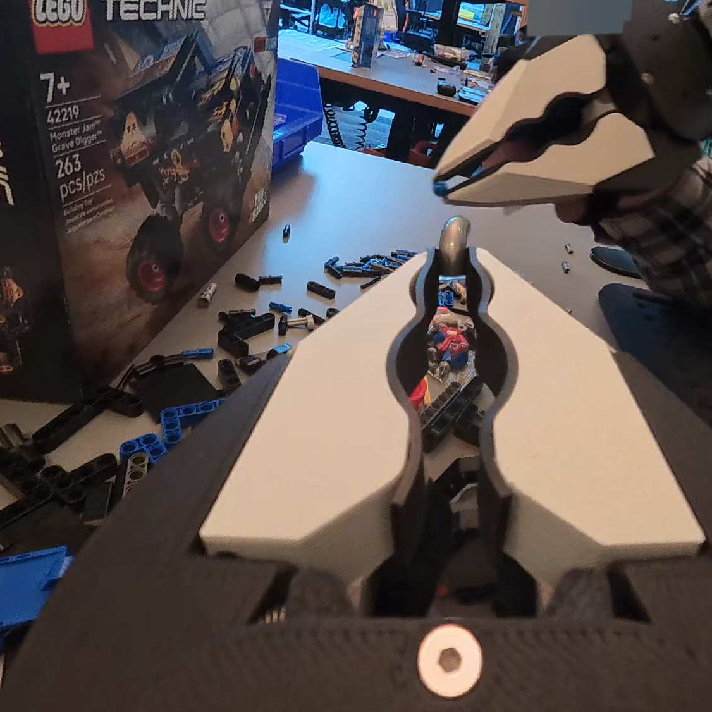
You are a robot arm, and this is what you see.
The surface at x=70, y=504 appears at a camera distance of 23 cm.
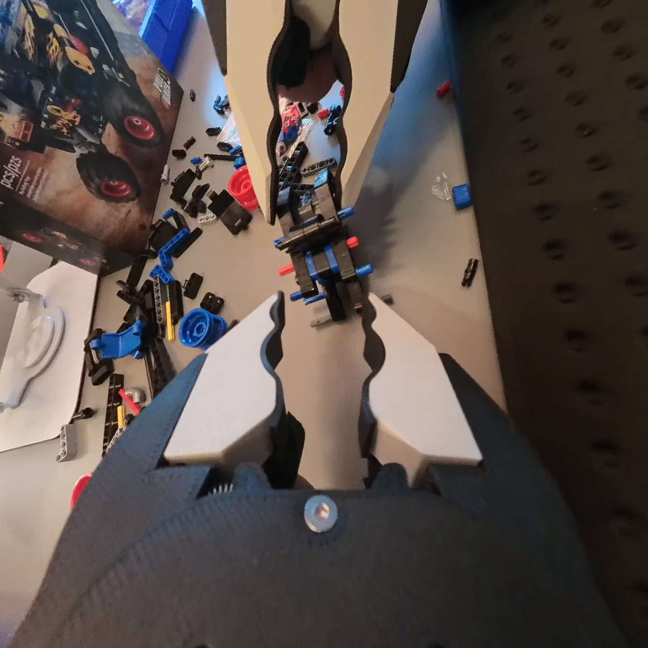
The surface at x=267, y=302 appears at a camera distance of 12 cm.
